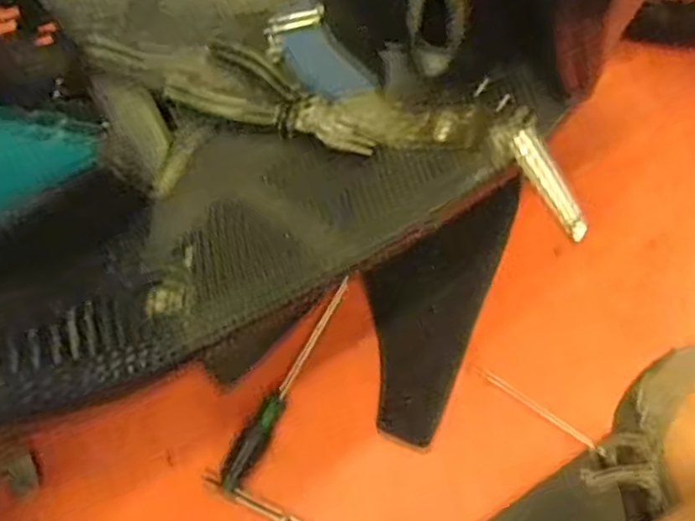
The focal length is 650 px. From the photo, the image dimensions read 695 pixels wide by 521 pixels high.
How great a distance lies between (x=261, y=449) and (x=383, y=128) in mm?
362

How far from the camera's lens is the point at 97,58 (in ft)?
1.89

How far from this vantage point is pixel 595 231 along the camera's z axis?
30.71 inches

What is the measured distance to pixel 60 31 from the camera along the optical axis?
1.932ft

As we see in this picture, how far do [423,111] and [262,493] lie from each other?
41.5 centimetres

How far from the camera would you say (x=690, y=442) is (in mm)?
306

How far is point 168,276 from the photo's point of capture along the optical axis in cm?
46.9

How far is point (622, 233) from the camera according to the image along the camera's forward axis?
777 millimetres

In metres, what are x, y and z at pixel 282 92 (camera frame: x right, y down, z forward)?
(-0.053, -0.142, 0.557)

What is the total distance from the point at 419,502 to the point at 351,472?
3.08 inches

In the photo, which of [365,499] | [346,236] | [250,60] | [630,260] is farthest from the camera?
[630,260]

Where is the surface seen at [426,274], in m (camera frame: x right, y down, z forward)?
(0.095, 0.017, 0.762)

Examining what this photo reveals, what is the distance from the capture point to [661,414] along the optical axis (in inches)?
12.71

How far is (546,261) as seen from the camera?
774mm

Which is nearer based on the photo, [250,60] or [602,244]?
[250,60]

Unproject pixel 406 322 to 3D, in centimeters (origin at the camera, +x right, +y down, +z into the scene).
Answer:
(7.0, 7.2, 74.9)

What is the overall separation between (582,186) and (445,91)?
312 mm

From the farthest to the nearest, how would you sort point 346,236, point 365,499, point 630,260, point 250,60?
point 630,260 > point 365,499 > point 250,60 > point 346,236

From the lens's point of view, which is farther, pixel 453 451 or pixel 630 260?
pixel 630 260

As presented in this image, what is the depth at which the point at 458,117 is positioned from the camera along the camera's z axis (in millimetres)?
548

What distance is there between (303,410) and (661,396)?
44.6cm

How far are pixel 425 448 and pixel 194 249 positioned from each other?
14.39 inches

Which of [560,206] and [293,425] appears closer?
[560,206]
